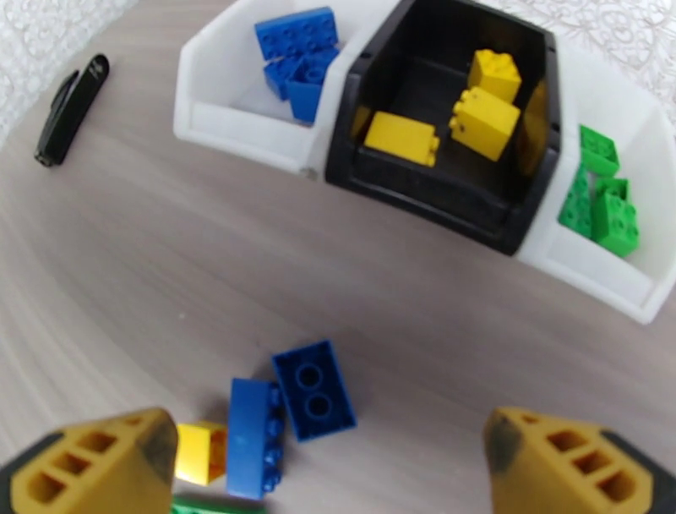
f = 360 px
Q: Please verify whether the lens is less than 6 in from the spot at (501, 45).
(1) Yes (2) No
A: 2
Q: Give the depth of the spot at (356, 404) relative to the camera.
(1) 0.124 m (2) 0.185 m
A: 2
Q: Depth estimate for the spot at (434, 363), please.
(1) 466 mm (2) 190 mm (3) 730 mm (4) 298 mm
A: 2
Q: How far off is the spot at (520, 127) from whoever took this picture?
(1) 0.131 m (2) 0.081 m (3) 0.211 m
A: 3
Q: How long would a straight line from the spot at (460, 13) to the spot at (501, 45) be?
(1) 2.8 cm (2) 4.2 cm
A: 2
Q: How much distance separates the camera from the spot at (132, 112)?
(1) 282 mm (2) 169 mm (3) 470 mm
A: 1
